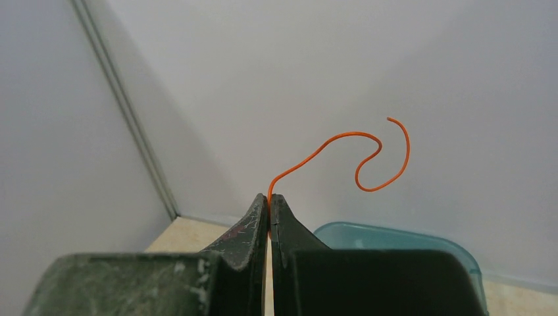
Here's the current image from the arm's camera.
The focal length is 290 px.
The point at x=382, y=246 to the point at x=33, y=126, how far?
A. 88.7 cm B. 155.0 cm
A.
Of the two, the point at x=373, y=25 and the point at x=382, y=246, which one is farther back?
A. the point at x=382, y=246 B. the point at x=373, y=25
A.
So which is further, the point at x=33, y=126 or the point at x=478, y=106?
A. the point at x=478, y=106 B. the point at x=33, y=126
B.
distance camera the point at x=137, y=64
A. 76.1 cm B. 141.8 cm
A.
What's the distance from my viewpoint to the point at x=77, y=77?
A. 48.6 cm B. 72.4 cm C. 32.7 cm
B.
